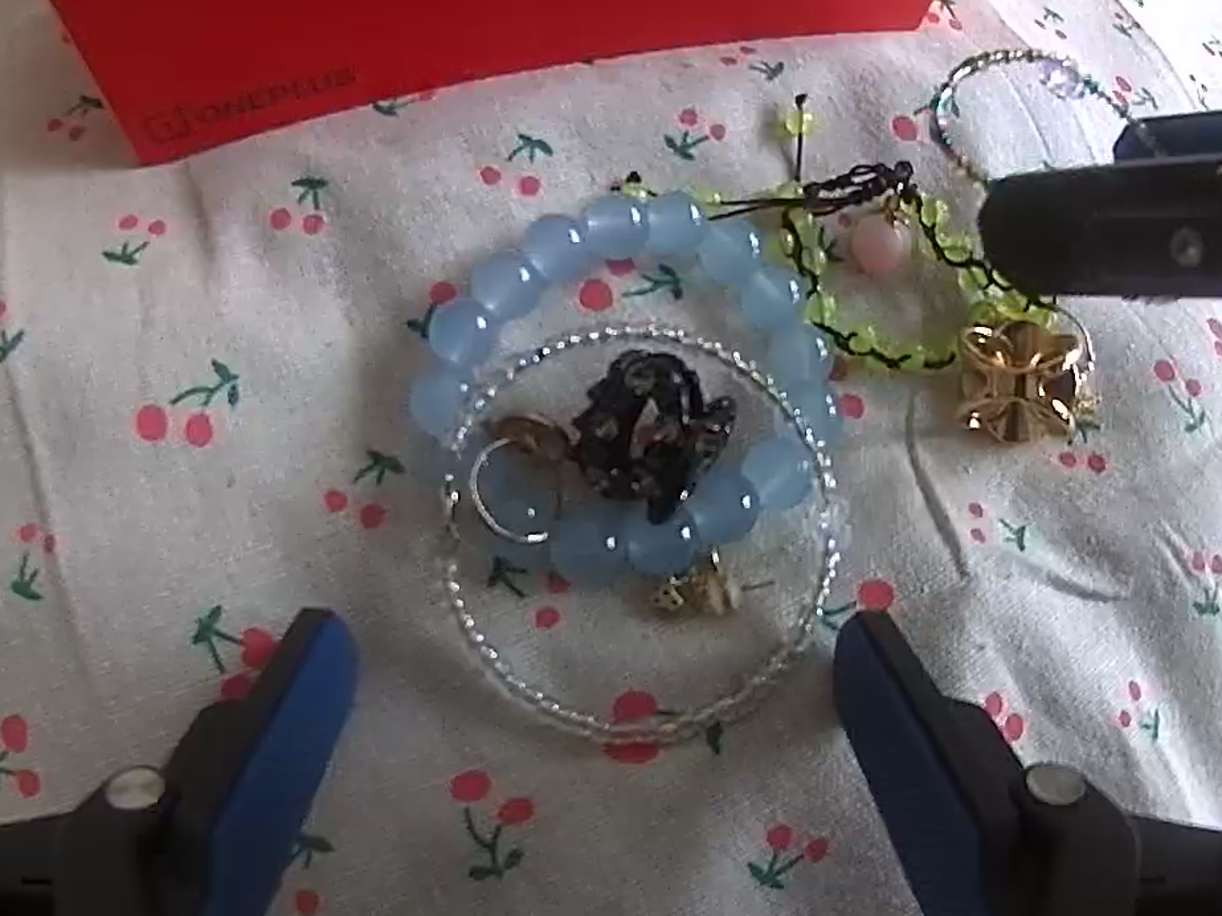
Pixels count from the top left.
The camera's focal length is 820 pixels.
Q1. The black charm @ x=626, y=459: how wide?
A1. I'd put it at 0.8 inches.

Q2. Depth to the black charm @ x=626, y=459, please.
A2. I'd say 4.7 inches.

